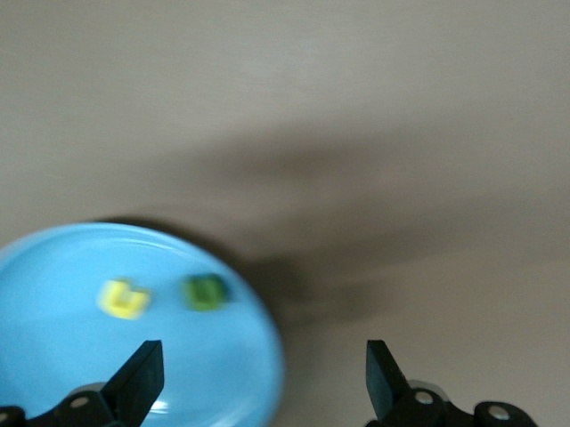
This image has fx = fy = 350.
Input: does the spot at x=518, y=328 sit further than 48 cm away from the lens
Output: Nope.
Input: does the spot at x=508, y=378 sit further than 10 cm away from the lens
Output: Yep.
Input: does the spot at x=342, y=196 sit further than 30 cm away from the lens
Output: Nope.
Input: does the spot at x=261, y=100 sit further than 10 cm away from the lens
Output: Yep.
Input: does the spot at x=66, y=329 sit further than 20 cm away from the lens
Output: Yep.
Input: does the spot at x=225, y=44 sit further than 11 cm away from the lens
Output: Yep.
